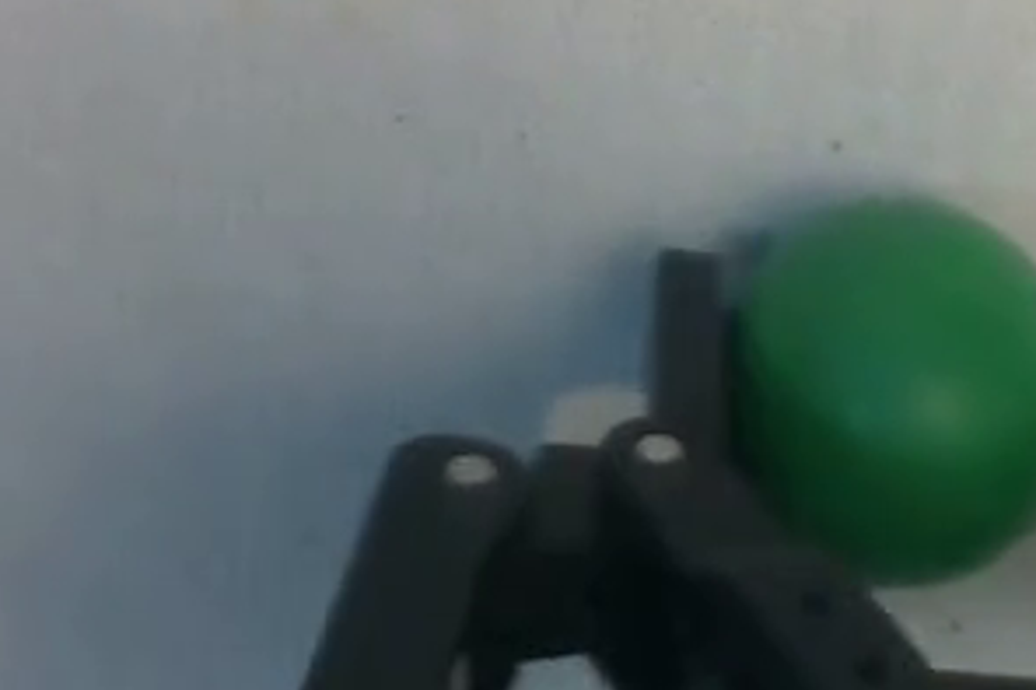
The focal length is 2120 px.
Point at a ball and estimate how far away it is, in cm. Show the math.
Position in the image: (908, 387)
Edges: (895, 192), (921, 584)
Apparent span = √((921 - 895)² + (584 - 192)²) = 393 px
Actual span ≈ 4.2 cm
Depth = focal length · actual span / apparent span = 2120 · 4.2 / 393 = 22.7 cm
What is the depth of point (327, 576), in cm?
28.5
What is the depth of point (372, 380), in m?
0.264
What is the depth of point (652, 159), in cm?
24.5
